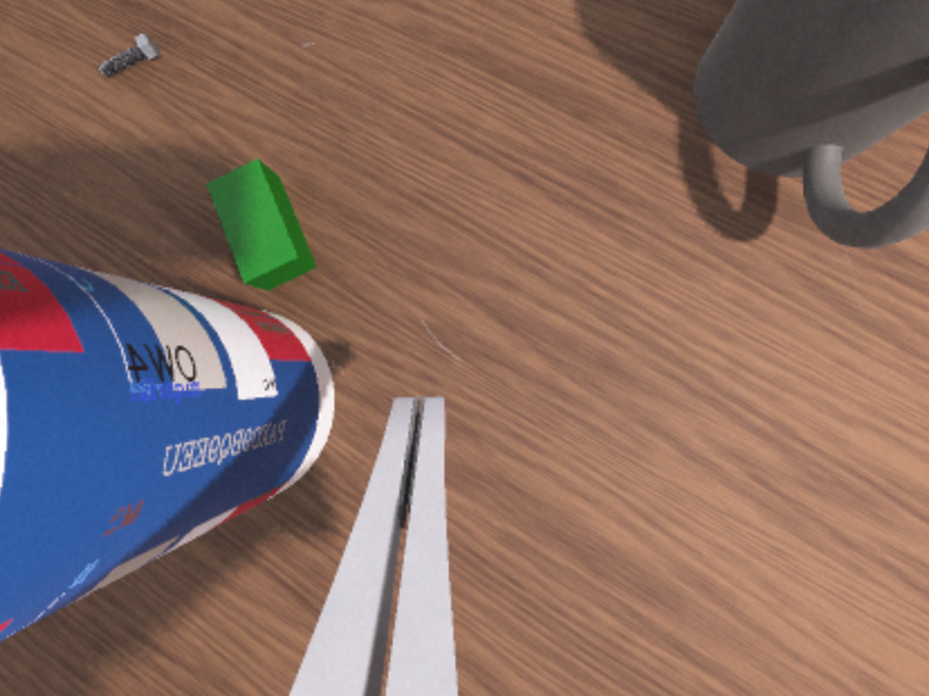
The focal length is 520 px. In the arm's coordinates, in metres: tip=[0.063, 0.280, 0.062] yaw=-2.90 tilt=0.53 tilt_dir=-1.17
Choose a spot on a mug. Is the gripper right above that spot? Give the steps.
Mug: pixel (878, 28)
Where the gripper would land: (453, 392)
Gap right in the picture ≈ 0.104 m
Gap up in the picture ≈ 0.082 m
Picture right, in the arm's axes = (cos(yaw), sin(yaw)) = (cos(-2.90), sin(-2.90)) = (-0.971, -0.239)
Picture up, in the arm's axes = (-sin(yaw), cos(yaw)) = (0.239, -0.971)
Move = gap right · picture right + gap up · picture up = 0.104 · (-0.971, -0.239) + 0.082 · (0.239, -0.971) = (-0.081, -0.104) m
Goal = tip + move = (0.063, 0.280) + (-0.081, -0.104) = (-0.018, 0.176) m
Distance to move = √((-0.081)² + (-0.104)²) = 0.132 m
Lined up (within 0.02 m)? 0.132 ≥ 0.02, so no
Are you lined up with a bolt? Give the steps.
Bolt: pixel (131, 57)
Where the gripper would land: (453, 392)
Gap right in the picture ≈ -0.133 m
Gap up in the picture ≈ 0.137 m
Picture right, in the arm's axes = (cos(yaw), sin(yaw)) = (cos(-2.90), sin(-2.90)) = (-0.971, -0.239)
Picture up, in the arm's axes = (-sin(yaw), cos(yaw)) = (0.239, -0.971)
Move = gap right · picture right + gap up · picture up = -0.133 · (-0.971, -0.239) + 0.137 · (0.239, -0.971) = (0.162, -0.101) m
Goal = tip + move = (0.063, 0.280) + (0.162, -0.101) = (0.225, 0.179) m
Distance to move = √(0.162² + (-0.101)²) = 0.191 m
Lined up (within 0.02 m)? 0.191 ≥ 0.02, so no
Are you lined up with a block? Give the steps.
Block: pixel (261, 225)
Where the gripper would land: (453, 392)
Gap right in the picture ≈ -0.066 m
Gap up in the picture ≈ 0.058 m
Picture right, in the arm's axes = (cos(yaw), sin(yaw)) = (cos(-2.90), sin(-2.90)) = (-0.971, -0.239)
Picture up, in the arm's axes = (-sin(yaw), cos(yaw)) = (0.239, -0.971)
Move = gap right · picture right + gap up · picture up = -0.066 · (-0.971, -0.239) + 0.058 · (0.239, -0.971) = (0.078, -0.041) m
Goal = tip + move = (0.063, 0.280) + (0.078, -0.041) = (0.141, 0.239) m
Distance to move = √(0.078² + (-0.041)²) = 0.088 m
Lined up (within 0.02 m)? 0.088 ≥ 0.02, so no
